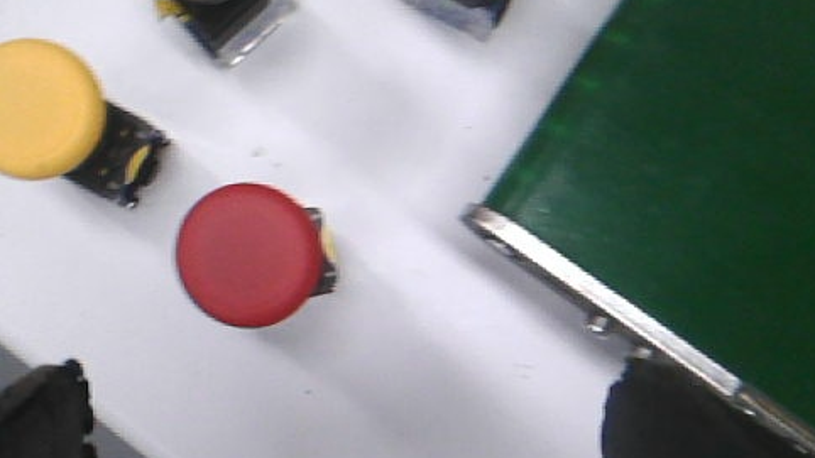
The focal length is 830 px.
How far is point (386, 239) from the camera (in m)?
0.289
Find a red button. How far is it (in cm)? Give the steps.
Position in the image: (251, 256)
Edge pixels: (176, 256), (322, 256)
Apparent span = 322 - 176 = 146 px
Real span ≈ 3.8 cm
Distance from the camera = focal length × real span / apparent span = 830 × 3.8 / 146 = 21.6 cm
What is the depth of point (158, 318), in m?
0.288
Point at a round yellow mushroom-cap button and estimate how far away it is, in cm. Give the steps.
Position in the image: (32, 105)
Edge pixels: (32, 39), (32, 178)
Apparent span = 178 - 39 = 139 px
Real span ≈ 3.7 cm
Distance from the camera = focal length × real span / apparent span = 830 × 3.7 / 139 = 22.1 cm
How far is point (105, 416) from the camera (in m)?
0.286
